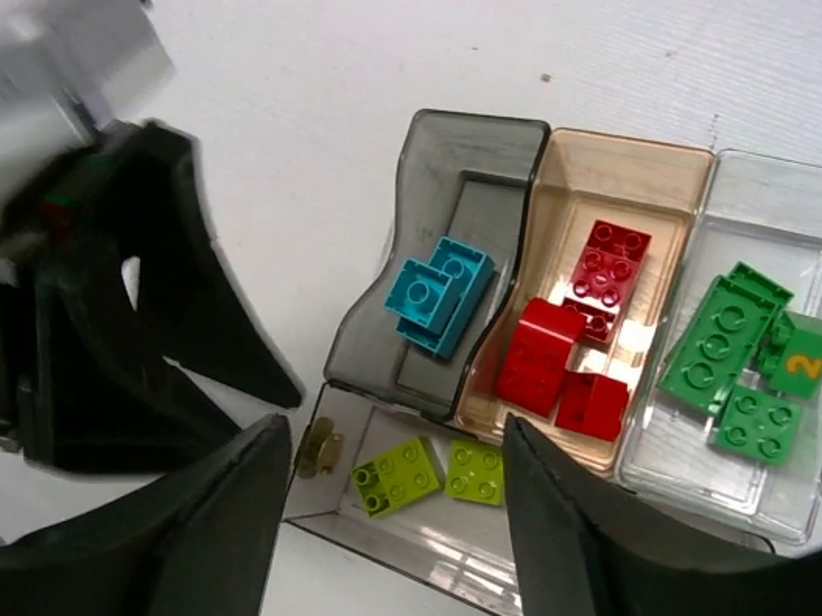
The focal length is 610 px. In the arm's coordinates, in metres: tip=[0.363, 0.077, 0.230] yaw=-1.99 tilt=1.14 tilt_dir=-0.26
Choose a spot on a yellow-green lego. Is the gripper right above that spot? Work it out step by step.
Yellow-green lego: at (399, 476)
Spot straight below the gripper: (532, 470)
Offset right in the picture ≈ -0.073 m
Offset up in the picture ≈ -0.004 m
Picture right, in the arm's axes = (cos(yaw), sin(yaw)) = (cos(-1.99), sin(-1.99)) = (-0.407, -0.913)
Picture up, in the arm's axes = (-sin(yaw), cos(yaw)) = (0.913, -0.407)
Move = offset right × picture right + offset up × picture up = -0.073 × (-0.407, -0.913) + (-0.004) × (0.913, -0.407) = (0.026, 0.068) m
Target = tip + move = (0.363, 0.077) + (0.026, 0.068) = (0.389, 0.145) m
Length of the move = √(0.026² + 0.068²) = 0.073 m
Lined up (within 0.02 m)? 0.073 ≥ 0.02, so no
